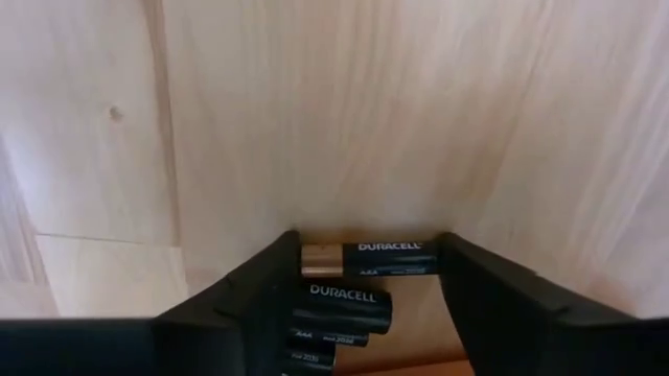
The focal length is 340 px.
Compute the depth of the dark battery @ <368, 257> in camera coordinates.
~10cm
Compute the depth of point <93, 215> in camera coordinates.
~10cm
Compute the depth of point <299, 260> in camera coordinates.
~10cm
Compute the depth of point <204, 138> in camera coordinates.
~9cm
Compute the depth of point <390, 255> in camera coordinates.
~10cm
